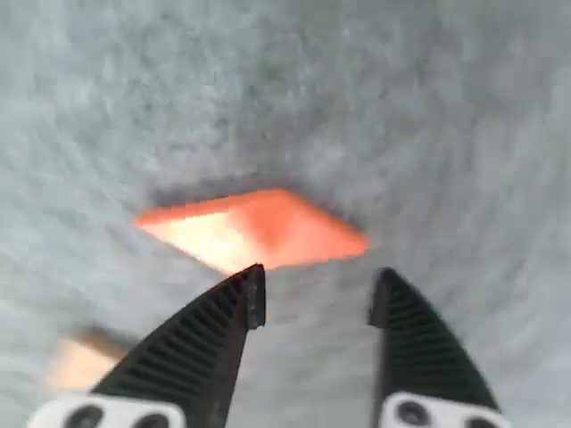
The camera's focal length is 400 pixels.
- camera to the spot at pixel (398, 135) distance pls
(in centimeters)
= 11.9
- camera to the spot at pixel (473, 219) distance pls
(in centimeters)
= 13.0
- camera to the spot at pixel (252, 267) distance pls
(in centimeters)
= 12.0
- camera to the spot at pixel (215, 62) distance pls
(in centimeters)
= 11.2
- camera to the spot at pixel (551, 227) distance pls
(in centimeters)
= 12.9
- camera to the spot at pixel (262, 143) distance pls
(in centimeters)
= 12.2
